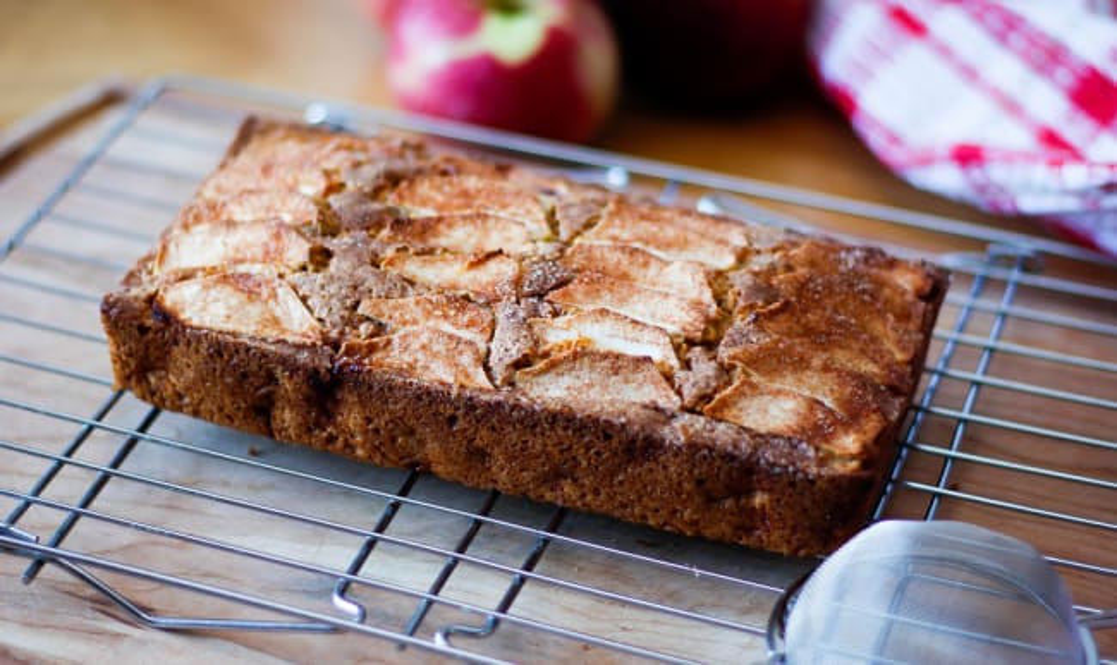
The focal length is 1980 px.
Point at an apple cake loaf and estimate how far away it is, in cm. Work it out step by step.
Position in the image: (528, 339)
Edge pixels: (136, 270), (906, 408)
Size in pixels = √((906 − 136)² + (408 − 270)²) = 782 px
Physical size ≈ 21.0 cm
Distance = focal length × physical size ÷ size in pixels = 1980 × 21.0 ÷ 782 = 53.2 cm
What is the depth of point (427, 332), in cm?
52.4
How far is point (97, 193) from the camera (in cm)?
66.8
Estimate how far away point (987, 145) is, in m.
0.669
